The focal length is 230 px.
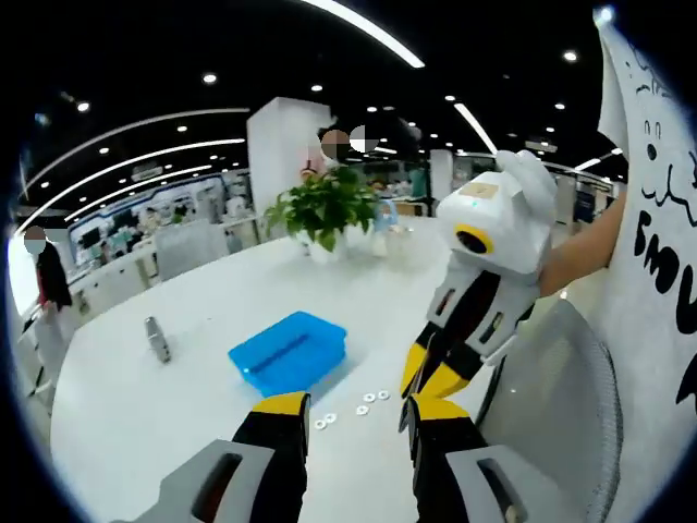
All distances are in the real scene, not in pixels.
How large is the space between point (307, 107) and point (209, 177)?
10.209ft

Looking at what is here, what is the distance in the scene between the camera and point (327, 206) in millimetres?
664

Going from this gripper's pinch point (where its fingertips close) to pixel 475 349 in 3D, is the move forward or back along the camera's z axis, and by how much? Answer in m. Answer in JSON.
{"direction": "forward", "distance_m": 0.029}

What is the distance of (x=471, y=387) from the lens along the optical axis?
11.61 inches

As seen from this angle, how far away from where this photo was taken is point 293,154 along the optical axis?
8.998 feet

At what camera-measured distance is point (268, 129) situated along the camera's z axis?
2580mm

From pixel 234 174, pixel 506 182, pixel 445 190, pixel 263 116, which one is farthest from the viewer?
pixel 445 190

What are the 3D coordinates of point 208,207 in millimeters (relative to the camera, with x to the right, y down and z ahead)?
(-2175, -1066, 2620)

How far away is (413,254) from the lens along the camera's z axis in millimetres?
876

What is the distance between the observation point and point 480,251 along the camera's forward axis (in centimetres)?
13.2

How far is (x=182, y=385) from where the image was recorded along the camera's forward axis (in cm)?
29.1

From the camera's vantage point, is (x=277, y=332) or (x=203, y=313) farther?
(x=203, y=313)

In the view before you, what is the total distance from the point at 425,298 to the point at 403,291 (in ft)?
0.209

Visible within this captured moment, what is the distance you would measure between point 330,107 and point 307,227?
11.933ft

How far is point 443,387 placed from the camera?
0.486 ft

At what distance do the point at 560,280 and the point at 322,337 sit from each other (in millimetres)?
373

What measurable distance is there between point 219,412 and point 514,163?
431 millimetres

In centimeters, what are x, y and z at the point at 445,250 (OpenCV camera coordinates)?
(35.3, -13.6, 91.4)

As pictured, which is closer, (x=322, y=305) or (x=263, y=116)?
(x=322, y=305)

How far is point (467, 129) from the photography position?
3808mm

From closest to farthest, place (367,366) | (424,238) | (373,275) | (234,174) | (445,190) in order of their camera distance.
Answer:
(367,366), (373,275), (424,238), (234,174), (445,190)

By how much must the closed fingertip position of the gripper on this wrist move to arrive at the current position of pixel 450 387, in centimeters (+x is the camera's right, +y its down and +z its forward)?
(6.0, 1.7, 3.0)

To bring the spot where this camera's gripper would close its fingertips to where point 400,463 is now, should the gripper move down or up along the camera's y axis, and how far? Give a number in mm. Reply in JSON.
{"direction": "down", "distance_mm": 149}

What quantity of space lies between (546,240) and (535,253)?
1.5 centimetres

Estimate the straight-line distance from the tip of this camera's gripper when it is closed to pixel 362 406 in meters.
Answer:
0.203

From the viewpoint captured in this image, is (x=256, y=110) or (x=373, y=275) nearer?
(x=373, y=275)

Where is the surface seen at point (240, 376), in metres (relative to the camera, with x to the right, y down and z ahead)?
(-0.208, 0.161, 0.333)
